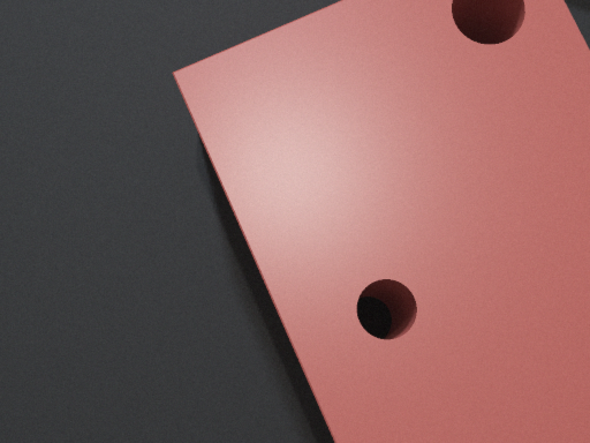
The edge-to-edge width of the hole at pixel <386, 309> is 0.8 in.
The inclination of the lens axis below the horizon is 81 deg.
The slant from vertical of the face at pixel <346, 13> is 90 deg.
